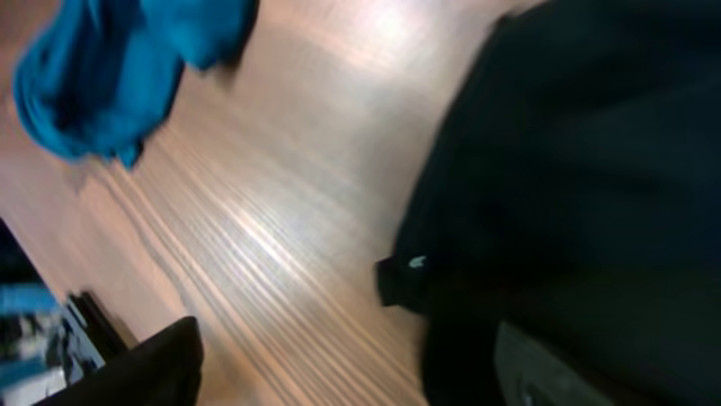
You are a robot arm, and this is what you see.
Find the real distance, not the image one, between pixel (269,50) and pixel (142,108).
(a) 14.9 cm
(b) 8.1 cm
(a) 14.9 cm
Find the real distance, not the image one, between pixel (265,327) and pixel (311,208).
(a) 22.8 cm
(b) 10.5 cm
(b) 10.5 cm
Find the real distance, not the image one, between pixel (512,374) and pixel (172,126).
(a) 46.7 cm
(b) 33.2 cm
(b) 33.2 cm
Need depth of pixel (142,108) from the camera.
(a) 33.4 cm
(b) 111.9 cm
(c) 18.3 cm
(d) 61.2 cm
(a) 33.4 cm
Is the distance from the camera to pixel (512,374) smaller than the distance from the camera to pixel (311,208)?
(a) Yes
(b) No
(a) Yes
